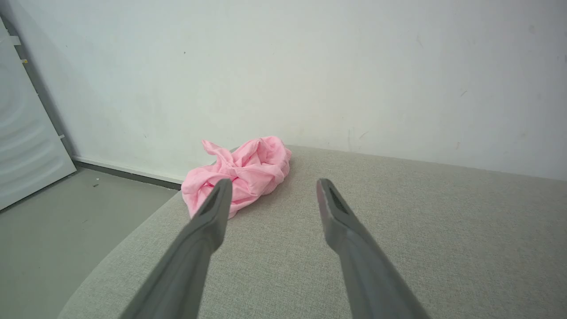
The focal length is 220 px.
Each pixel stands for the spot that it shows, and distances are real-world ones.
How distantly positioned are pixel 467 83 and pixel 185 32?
757 mm

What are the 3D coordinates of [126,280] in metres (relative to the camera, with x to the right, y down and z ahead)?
(-0.192, 0.136, 0.259)

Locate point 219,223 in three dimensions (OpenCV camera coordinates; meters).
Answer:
(-0.024, 0.020, 0.083)

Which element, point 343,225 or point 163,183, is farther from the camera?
point 163,183

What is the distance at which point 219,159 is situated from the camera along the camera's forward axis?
0.339m

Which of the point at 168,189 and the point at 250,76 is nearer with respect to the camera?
the point at 250,76

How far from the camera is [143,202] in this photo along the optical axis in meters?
1.006

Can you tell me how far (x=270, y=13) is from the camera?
53.5 cm

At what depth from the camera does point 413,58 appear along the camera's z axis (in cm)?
48.1

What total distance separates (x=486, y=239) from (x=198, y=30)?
786mm

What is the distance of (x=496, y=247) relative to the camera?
24.0 cm

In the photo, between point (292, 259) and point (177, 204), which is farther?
point (177, 204)

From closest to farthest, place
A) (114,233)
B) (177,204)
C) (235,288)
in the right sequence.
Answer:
(235,288)
(177,204)
(114,233)

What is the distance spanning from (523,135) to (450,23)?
0.315 meters

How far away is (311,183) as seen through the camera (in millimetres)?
377

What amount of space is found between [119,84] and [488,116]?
3.909 ft

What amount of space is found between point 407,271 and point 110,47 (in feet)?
3.510

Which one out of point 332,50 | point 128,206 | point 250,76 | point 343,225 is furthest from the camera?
point 128,206

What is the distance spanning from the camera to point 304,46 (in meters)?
0.549

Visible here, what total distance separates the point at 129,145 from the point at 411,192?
3.825 ft

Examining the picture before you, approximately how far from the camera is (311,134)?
2.201ft

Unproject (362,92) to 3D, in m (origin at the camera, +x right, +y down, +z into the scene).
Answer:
(0.206, -0.201, 0.558)

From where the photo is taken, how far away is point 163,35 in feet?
2.163
